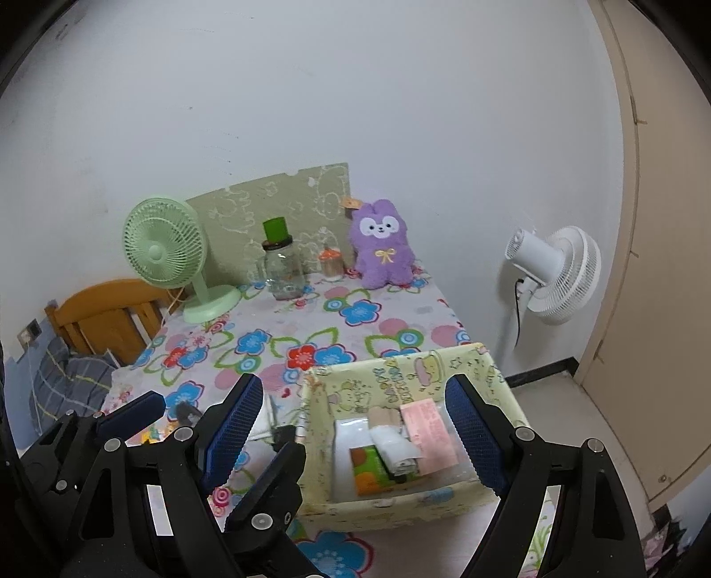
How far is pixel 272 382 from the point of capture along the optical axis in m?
0.408

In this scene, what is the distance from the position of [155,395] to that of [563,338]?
1.403 m

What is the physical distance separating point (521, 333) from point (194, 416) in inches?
44.07

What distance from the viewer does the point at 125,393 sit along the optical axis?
0.396 m

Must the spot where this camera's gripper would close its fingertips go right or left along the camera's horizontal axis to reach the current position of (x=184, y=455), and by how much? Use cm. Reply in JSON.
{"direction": "left", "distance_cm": 5.2}

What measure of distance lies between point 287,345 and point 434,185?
0.543 meters

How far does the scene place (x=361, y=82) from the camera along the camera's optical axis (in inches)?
20.07

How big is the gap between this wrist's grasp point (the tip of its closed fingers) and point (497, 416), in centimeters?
6.9

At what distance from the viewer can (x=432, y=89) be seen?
0.519 m

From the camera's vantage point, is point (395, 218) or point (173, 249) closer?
point (173, 249)

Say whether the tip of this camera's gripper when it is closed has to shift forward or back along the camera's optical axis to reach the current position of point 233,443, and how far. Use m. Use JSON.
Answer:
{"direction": "back", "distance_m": 0.048}

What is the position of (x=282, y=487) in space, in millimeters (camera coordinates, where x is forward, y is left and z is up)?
(81, 26, -67)

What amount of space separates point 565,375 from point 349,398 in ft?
4.654

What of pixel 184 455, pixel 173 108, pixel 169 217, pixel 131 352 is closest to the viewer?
pixel 184 455

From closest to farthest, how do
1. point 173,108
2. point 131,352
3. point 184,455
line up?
point 184,455 → point 173,108 → point 131,352

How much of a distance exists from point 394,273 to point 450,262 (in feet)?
0.849

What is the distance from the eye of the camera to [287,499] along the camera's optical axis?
0.078m

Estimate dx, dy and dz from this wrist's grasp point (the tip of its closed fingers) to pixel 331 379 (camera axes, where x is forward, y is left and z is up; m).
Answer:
(0.154, 0.024, -0.043)

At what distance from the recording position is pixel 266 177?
621 millimetres

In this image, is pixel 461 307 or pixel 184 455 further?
pixel 461 307

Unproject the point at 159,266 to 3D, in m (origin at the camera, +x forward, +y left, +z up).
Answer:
(0.474, 0.414, 0.083)

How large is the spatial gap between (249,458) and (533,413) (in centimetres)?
123.3

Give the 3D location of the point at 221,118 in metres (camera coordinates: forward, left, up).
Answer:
(0.523, 0.337, 0.480)

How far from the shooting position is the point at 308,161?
0.611 m

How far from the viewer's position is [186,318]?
61.7 centimetres

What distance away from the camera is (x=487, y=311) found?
863 mm

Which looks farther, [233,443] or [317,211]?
[317,211]
